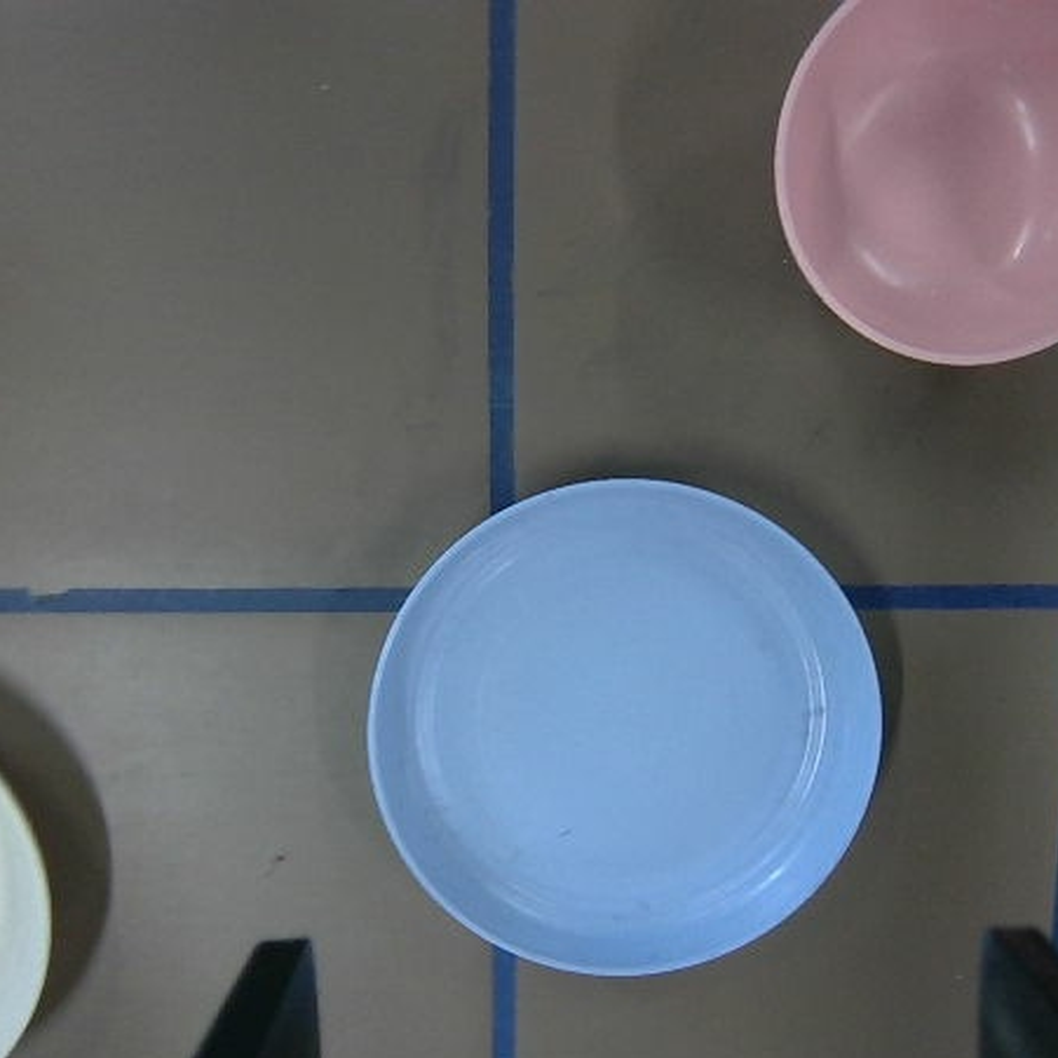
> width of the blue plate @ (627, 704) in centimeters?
20.2
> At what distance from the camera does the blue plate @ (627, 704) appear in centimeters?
44.7
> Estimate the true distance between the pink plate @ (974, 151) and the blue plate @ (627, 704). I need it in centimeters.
25.1
